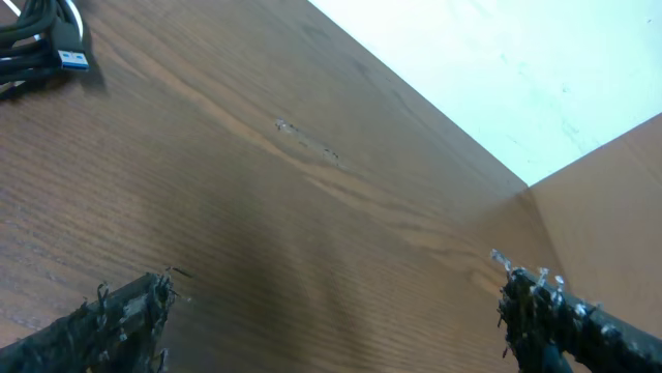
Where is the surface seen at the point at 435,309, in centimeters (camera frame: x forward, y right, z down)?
(30.5, 9.9, 11.3)

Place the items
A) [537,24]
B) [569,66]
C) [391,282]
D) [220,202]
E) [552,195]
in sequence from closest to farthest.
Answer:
[220,202], [391,282], [537,24], [569,66], [552,195]

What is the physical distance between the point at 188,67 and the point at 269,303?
200 millimetres

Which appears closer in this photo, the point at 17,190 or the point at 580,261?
the point at 17,190

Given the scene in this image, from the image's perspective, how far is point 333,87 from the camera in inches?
16.23

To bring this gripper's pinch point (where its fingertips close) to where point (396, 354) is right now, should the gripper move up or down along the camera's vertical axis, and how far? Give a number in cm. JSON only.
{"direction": "down", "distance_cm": 9.2}

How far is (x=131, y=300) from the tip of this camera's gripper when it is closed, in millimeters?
49

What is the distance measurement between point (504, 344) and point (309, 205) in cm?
25.3

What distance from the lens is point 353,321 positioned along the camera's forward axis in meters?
0.241

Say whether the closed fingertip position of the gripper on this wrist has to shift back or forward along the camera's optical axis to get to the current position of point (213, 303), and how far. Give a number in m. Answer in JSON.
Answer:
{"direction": "forward", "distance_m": 0.094}

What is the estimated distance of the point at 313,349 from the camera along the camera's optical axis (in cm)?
21.1

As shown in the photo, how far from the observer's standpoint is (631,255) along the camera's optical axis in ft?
1.634

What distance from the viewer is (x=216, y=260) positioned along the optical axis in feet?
0.668

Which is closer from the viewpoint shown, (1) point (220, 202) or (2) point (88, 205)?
(2) point (88, 205)

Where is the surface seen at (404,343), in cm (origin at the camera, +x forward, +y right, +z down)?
(26.0, 6.0, 12.4)

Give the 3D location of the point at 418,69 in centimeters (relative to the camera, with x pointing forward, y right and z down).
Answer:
(57.3, 15.5, -19.6)

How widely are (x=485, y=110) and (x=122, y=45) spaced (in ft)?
1.862

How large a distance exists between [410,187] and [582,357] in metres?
0.336

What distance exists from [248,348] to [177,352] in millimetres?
38

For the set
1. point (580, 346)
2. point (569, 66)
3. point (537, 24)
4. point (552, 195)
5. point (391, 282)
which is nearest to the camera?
point (580, 346)

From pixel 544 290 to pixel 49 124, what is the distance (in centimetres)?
24.1

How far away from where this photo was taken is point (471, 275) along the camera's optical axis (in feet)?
1.225

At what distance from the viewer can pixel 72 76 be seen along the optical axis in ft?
0.691

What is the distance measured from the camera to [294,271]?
0.234 meters

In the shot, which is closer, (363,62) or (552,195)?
(363,62)

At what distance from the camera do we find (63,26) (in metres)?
0.201

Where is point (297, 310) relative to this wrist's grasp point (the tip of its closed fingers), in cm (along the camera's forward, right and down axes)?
(12.4, -2.0, 4.7)
